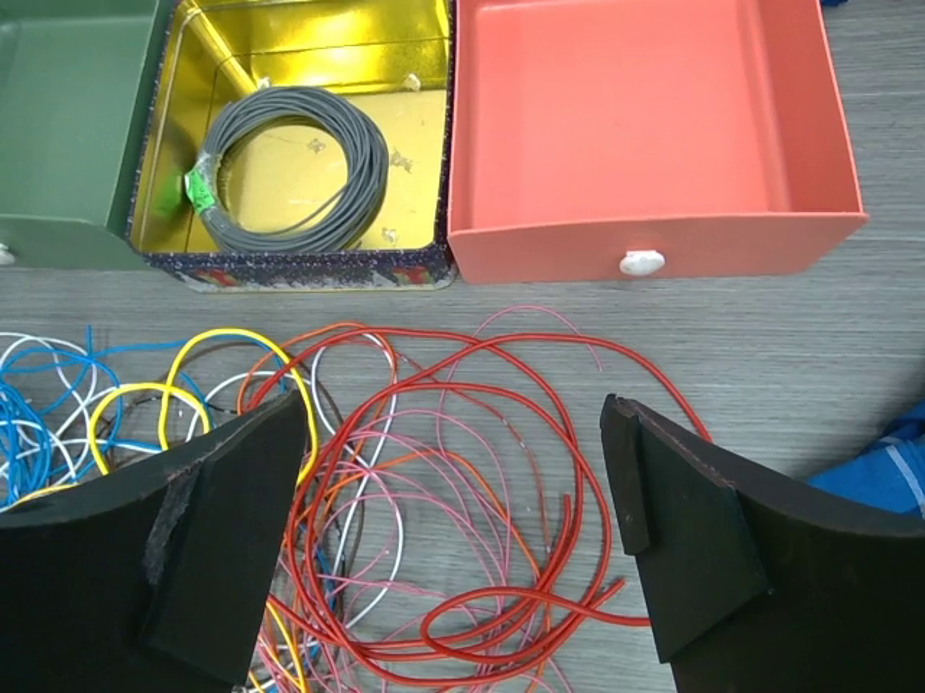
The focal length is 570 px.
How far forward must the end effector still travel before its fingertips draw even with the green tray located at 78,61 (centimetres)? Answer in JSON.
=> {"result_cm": 32.8}
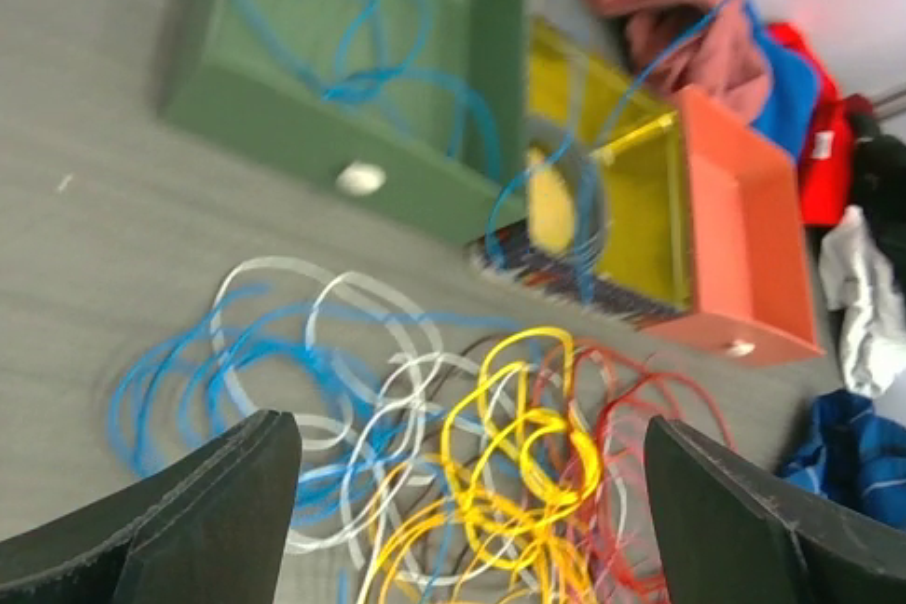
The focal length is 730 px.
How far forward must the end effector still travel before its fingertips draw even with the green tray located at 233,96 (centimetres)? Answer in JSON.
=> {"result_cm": 20.6}
